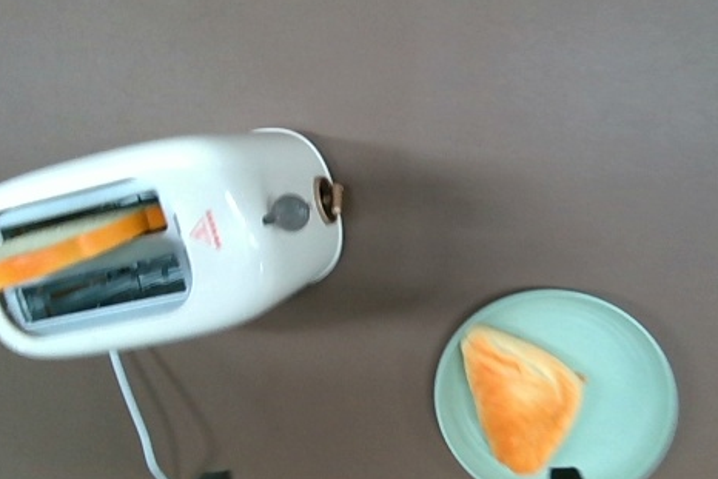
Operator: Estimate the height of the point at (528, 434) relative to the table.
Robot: Around 37mm.
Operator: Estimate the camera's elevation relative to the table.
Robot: Around 495mm.
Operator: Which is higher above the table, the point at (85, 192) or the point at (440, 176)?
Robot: The point at (85, 192).
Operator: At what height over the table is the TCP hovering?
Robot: Around 358mm.
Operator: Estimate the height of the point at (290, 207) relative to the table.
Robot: Around 135mm.
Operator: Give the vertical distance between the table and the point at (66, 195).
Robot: Around 156mm.
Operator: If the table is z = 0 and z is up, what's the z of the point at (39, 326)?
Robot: Around 153mm.
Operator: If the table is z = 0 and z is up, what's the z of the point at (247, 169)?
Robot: Around 138mm.
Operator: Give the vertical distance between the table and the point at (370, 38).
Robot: Around 0mm.
